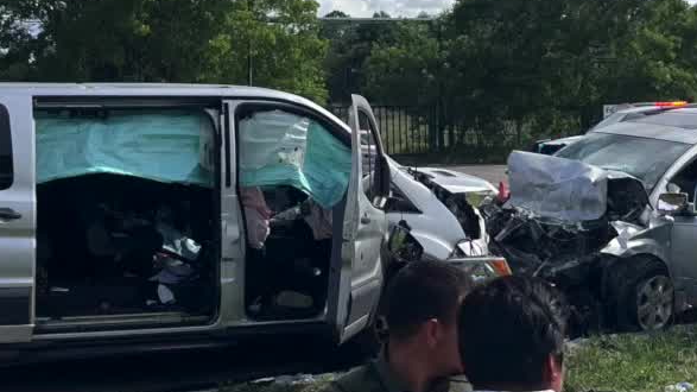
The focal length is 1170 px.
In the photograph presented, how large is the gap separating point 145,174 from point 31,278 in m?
1.18

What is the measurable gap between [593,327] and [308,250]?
8.34ft

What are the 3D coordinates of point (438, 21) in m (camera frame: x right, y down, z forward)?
(3.25, -6.27, 41.89)

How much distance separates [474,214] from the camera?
929 centimetres

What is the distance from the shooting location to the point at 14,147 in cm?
761

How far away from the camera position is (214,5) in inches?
1270

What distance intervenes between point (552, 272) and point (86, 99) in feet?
12.6

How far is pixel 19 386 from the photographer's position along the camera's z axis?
330 inches

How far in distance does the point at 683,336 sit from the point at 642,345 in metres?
0.47

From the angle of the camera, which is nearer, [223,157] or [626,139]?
[223,157]

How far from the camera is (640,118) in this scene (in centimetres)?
1133

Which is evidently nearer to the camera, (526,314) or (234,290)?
(526,314)

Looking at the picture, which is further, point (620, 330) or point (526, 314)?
point (620, 330)

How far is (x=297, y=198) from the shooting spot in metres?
8.81

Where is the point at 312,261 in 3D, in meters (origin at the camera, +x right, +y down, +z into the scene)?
(-0.25, 0.47, 8.49)

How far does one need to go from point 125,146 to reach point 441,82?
30949 mm

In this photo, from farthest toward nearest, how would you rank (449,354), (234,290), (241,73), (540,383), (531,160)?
(241,73)
(531,160)
(234,290)
(449,354)
(540,383)

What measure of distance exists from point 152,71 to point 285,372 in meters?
25.5

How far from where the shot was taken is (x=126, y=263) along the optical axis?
29.6 feet

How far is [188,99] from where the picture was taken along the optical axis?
26.5ft

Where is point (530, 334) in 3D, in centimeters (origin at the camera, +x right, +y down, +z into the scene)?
(35, 26, 223)

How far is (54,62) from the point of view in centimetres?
3294

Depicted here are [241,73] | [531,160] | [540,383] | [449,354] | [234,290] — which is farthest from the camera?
[241,73]
